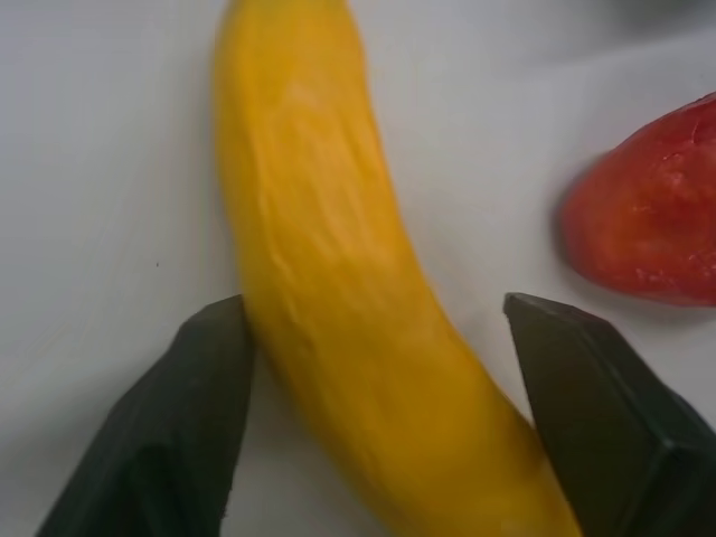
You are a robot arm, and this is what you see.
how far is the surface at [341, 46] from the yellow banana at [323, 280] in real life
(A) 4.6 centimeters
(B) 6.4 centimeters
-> A
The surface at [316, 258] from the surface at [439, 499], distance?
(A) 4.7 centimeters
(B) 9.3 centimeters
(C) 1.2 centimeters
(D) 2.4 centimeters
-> A
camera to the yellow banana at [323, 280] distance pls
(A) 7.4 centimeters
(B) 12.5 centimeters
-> A
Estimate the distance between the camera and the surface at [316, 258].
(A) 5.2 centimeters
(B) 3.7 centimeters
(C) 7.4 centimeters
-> C
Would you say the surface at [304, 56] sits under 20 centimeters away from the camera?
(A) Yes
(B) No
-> A
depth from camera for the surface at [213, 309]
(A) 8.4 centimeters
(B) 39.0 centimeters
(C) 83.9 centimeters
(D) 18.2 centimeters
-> A
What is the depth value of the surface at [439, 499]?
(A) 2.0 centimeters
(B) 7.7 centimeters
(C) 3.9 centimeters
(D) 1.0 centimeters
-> B
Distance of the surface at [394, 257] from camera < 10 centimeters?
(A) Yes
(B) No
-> A
